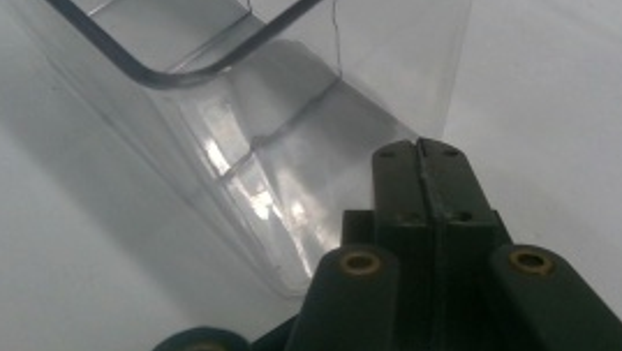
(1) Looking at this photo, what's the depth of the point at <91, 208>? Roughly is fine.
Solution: 15 cm
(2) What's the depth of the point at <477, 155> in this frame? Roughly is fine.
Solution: 14 cm
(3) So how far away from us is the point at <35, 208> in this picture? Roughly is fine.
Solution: 15 cm
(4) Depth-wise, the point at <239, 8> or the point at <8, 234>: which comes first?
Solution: The point at <8, 234>
